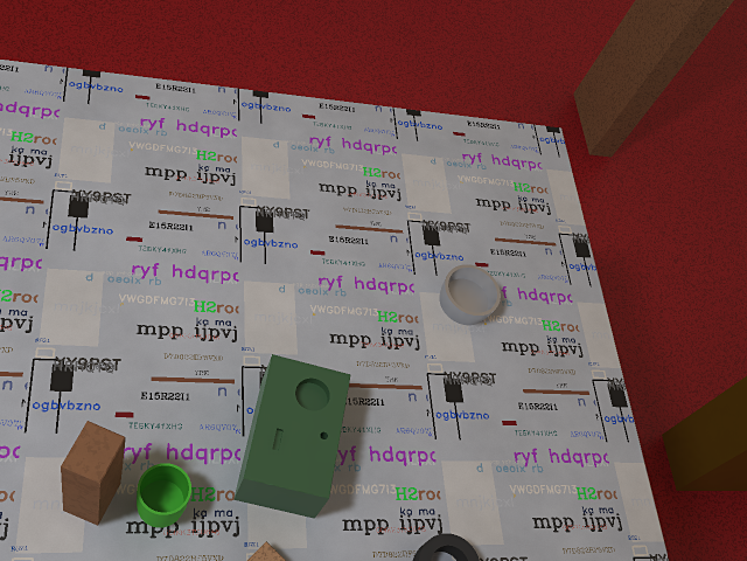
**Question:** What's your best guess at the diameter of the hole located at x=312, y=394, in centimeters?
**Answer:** 3

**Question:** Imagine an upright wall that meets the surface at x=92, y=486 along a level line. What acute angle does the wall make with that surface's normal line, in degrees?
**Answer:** 89

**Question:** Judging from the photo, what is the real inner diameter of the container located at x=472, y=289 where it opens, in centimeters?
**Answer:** 5

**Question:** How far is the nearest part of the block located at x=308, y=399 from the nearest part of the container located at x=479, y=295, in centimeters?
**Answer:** 14

